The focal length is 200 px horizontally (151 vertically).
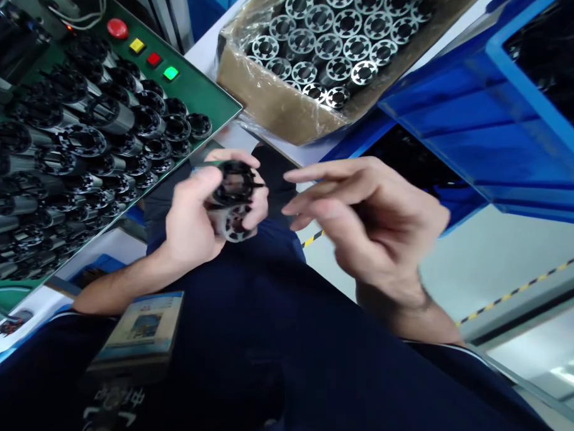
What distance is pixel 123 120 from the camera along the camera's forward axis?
7.61 inches

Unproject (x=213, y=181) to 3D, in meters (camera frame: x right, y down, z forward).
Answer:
(-0.048, -0.031, 0.126)

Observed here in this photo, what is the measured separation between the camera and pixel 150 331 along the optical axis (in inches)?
6.42

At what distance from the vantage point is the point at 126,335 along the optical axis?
154 millimetres

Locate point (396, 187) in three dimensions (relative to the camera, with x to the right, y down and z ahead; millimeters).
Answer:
(60, -22, 141)

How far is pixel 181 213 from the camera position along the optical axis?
0.404 ft

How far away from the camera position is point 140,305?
0.193m

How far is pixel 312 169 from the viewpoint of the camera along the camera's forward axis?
0.157m

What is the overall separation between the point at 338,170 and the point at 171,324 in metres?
0.236

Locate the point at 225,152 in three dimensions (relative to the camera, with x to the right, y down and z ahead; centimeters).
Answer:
(-5.1, -7.2, 16.2)

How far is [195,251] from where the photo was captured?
148 mm

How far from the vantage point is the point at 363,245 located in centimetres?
14.4

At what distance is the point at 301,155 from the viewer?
1.706 ft

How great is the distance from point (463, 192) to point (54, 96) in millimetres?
767

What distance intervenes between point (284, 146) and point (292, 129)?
0.298 ft

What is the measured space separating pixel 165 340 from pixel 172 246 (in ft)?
0.385
